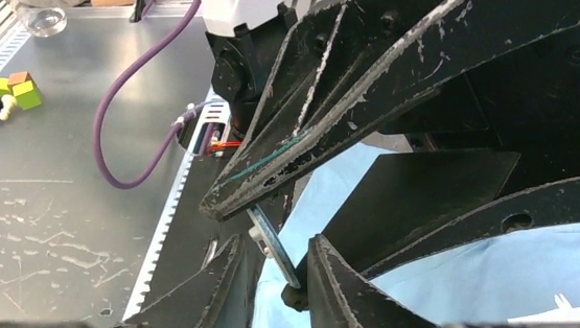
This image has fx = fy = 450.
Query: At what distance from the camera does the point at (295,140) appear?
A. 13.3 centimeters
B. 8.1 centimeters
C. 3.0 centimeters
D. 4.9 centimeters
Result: A
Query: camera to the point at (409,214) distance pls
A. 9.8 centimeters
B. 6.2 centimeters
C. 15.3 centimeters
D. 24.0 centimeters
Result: C
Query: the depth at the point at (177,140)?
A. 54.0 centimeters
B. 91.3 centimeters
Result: A
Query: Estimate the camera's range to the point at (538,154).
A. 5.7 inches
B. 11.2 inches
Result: A
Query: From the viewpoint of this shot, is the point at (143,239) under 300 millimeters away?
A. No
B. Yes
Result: A
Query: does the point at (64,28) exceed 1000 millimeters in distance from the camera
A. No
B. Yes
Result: A
